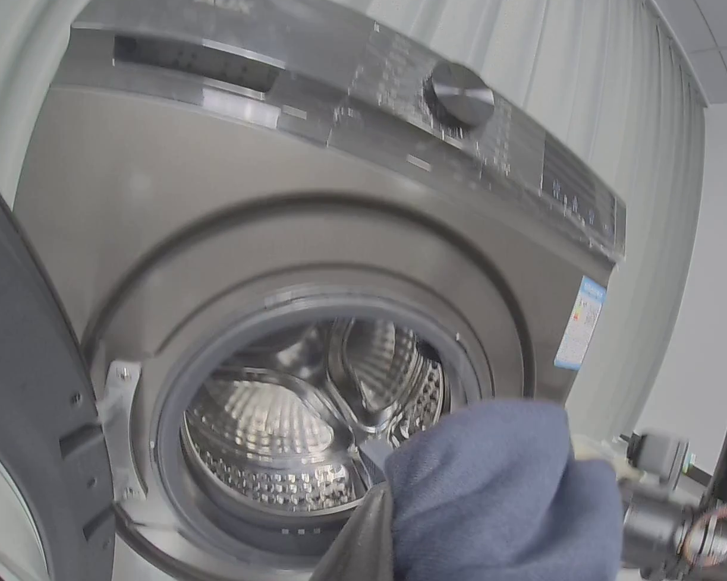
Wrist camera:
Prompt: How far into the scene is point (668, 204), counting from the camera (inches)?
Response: Roughly 50.8 inches.

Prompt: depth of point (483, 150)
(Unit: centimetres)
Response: About 23.3 centimetres from the camera.

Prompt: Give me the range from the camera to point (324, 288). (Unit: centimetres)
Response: 23.1 centimetres or so.

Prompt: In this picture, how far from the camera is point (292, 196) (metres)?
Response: 0.209 metres from the camera.

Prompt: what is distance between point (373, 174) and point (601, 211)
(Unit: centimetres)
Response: Roughly 28.3 centimetres.

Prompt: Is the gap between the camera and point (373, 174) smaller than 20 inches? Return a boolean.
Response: True

